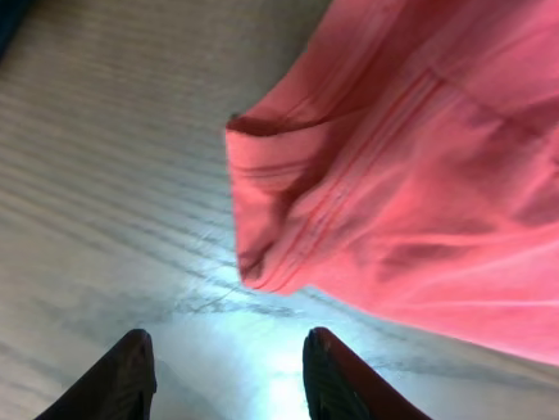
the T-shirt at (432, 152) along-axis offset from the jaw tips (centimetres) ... 6.8
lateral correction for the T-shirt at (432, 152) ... right
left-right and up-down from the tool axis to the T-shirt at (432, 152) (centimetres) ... 7.2 to the right, 2.4 up
